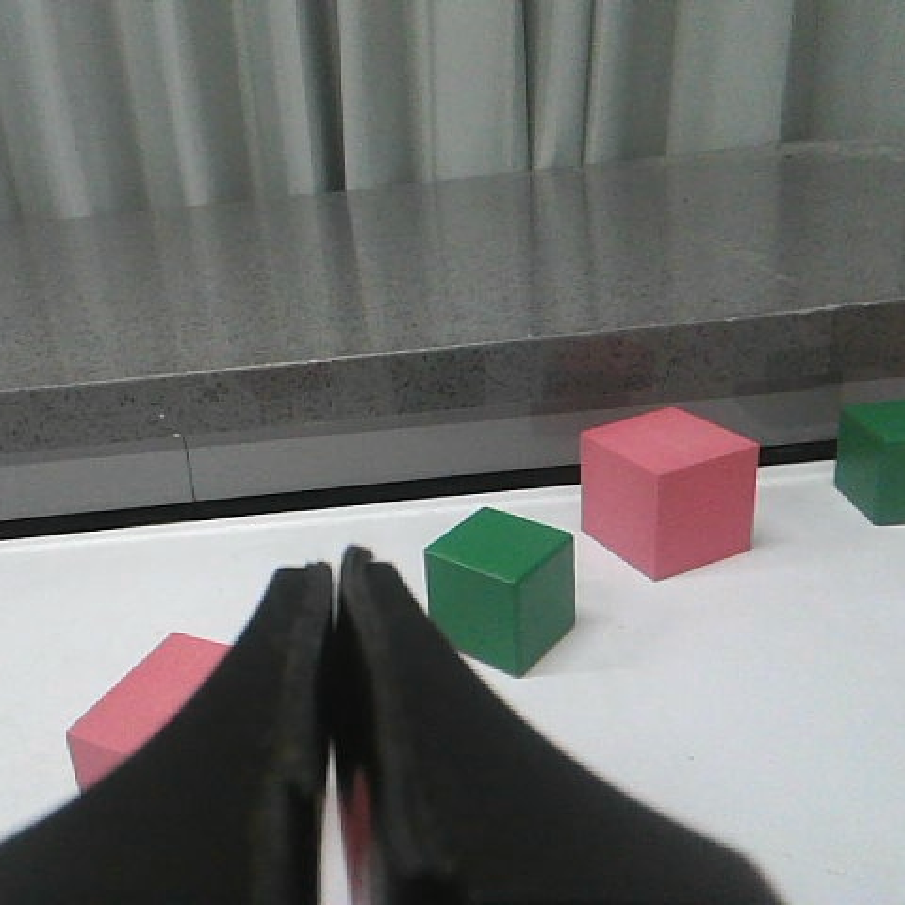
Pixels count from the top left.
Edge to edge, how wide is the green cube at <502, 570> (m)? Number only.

0.066

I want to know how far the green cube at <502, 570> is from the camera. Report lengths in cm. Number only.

39.7

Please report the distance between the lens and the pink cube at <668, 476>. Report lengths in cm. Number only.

44.1

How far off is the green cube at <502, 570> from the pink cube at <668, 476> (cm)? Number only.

10.4

